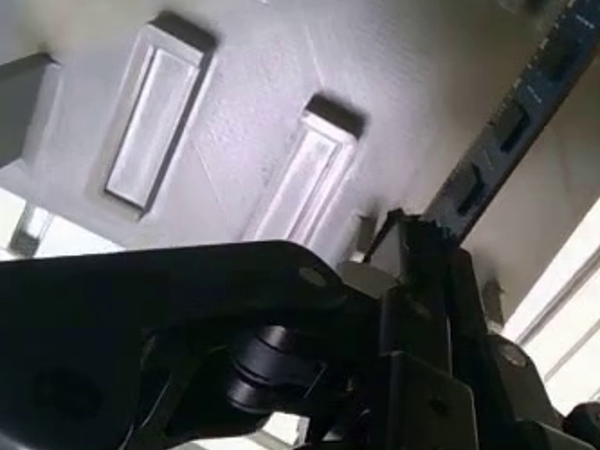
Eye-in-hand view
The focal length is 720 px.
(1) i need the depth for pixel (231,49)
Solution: 21.1 cm
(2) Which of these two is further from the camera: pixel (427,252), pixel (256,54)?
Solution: Pixel (256,54)
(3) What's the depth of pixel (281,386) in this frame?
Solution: 10.7 cm
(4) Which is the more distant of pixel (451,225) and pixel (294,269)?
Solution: Pixel (451,225)
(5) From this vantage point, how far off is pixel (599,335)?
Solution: 23.3 cm
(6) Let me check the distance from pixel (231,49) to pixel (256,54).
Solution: 0.7 cm
